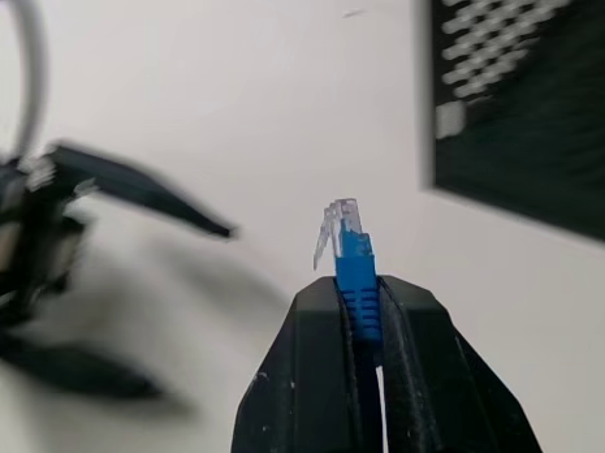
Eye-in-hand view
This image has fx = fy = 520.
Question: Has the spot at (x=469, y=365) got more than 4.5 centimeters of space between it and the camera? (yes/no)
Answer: yes

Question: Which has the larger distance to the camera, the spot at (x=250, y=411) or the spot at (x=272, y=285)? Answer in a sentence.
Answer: The spot at (x=272, y=285) lies farther out.

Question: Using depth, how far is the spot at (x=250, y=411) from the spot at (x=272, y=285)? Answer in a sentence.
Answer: They're about 16.7 centimeters apart.

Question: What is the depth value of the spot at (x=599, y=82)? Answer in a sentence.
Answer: It's about 17.9 centimeters away.

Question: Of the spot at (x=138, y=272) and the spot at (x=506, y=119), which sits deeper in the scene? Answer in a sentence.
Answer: The spot at (x=138, y=272) lies farther out.

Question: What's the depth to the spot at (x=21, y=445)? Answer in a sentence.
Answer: It's roughly 20.0 centimeters from the lens.

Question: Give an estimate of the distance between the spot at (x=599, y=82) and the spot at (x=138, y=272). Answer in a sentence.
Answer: My estimate is 21.1 centimeters.

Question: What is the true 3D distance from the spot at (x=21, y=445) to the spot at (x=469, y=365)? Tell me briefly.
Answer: Estimated: 20.0 centimeters.

